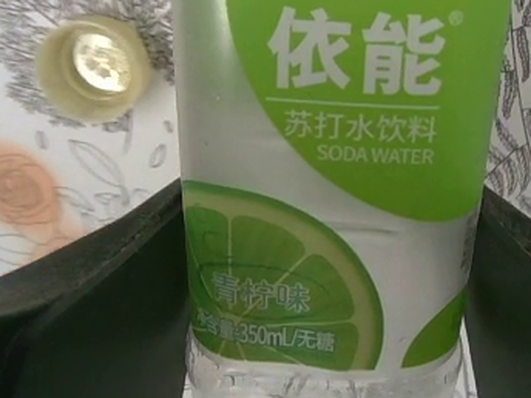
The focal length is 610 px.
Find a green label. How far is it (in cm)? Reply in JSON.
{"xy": [372, 70], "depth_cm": 9.5}
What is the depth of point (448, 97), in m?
0.10
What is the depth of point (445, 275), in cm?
11.0
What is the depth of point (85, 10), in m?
0.18
